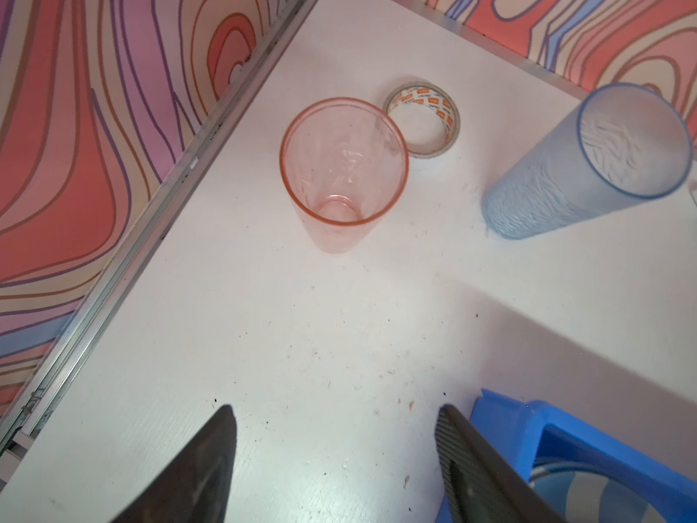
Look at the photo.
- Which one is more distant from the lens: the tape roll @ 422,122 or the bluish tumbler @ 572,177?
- The tape roll
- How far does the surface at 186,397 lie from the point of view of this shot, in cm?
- 28.1 cm
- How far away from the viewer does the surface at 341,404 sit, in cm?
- 29.3 cm
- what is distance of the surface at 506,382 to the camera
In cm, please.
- 31.1 cm
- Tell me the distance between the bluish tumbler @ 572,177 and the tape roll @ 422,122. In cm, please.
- 18.5 cm
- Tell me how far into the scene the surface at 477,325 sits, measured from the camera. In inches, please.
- 12.6 in
